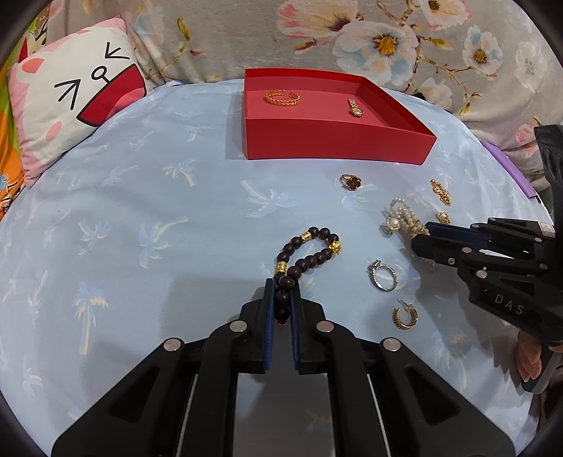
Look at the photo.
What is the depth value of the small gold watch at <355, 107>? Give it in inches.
approx. 12.9 in
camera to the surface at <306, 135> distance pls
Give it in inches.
approx. 7.9 in
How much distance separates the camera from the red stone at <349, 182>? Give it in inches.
approx. 7.7 in
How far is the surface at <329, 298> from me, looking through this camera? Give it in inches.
approx. 5.0 in
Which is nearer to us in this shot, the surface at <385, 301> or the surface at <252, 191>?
the surface at <385, 301>
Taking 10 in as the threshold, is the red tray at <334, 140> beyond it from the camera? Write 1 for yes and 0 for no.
0
